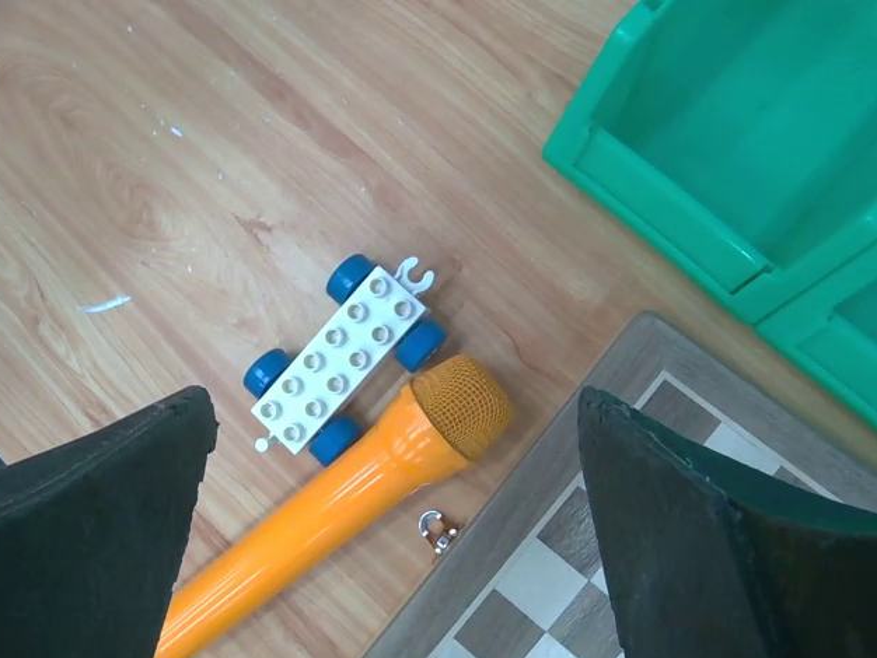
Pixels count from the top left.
Q1. Please say if the orange plastic microphone-shaped toy is on the left or right of the tool.
1: left
2: right
A1. 2

Q2. What forward distance along the approach axis separates the fingertips from the orange plastic microphone-shaped toy?
1: 28 millimeters
2: 56 millimeters
A2. 2

